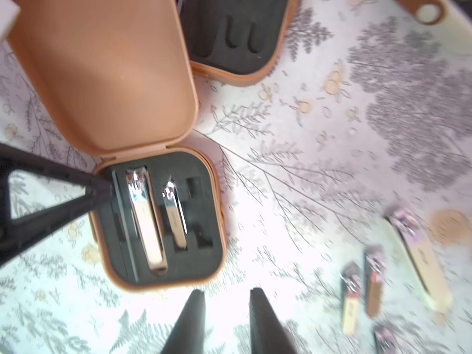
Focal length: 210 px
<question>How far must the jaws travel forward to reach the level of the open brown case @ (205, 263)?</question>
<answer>68 millimetres along the approach axis.</answer>
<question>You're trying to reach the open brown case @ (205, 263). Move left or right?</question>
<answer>I'd say left.</answer>
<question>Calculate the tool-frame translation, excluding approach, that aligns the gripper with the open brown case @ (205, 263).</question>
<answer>Shift 18 millimetres to the left and 46 millimetres down.</answer>
